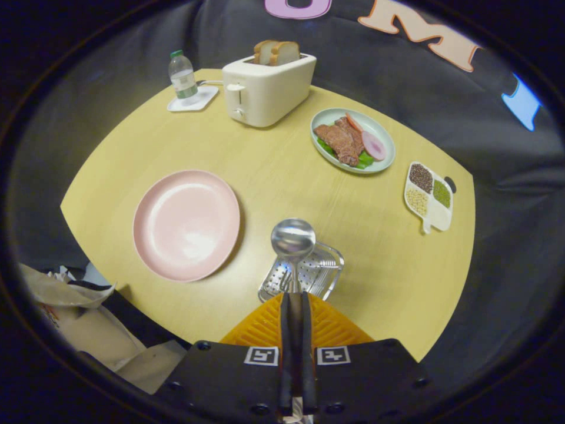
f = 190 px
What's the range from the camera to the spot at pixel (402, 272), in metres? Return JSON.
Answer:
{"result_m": 0.29}
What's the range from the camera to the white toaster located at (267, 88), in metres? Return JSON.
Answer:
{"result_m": 0.26}
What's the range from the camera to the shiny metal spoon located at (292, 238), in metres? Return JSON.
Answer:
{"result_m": 0.18}
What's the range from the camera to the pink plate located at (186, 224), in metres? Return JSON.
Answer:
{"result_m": 0.30}
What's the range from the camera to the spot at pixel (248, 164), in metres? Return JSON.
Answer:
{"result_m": 0.35}
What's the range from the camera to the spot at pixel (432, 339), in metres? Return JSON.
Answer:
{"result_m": 0.23}
